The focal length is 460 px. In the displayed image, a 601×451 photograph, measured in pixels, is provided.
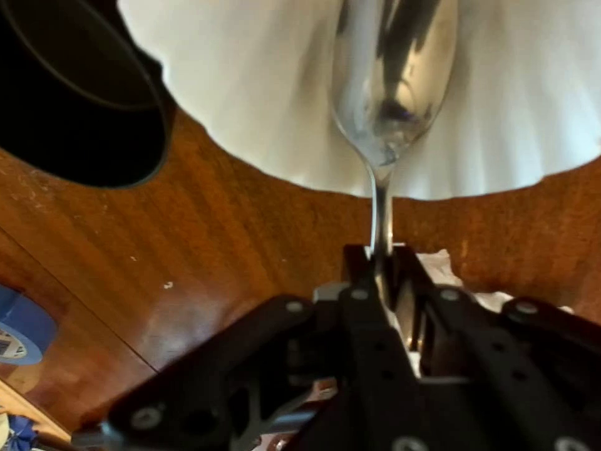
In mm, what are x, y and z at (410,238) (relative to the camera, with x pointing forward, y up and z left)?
(235, -7, -56)

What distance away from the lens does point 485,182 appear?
16.7cm

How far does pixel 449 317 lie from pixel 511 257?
5.32 inches

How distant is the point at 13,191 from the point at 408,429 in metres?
0.27

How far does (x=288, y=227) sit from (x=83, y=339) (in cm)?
27.4

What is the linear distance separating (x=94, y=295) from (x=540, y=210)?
0.995 ft

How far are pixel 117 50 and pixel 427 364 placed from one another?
0.16 meters

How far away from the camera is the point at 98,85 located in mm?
192

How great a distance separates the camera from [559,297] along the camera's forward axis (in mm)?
251

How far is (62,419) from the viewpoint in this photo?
2.143 feet

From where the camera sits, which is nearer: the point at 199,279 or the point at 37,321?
the point at 199,279

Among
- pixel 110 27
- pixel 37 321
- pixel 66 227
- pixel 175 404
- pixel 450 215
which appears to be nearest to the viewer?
pixel 175 404

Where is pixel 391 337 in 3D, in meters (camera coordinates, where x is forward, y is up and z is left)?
(0.100, -0.024, -0.020)

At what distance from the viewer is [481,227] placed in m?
0.22

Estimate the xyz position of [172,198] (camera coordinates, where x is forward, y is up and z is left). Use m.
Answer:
(0.243, 0.015, 0.068)

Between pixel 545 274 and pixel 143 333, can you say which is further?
pixel 143 333

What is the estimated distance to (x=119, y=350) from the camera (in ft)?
1.38

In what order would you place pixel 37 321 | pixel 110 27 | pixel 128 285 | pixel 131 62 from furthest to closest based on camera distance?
pixel 37 321, pixel 128 285, pixel 131 62, pixel 110 27

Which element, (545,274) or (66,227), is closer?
(545,274)

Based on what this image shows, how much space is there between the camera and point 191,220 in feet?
0.84

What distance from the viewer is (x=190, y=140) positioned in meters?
0.21

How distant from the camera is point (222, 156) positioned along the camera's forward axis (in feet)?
0.70

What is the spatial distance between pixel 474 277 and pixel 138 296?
230 mm
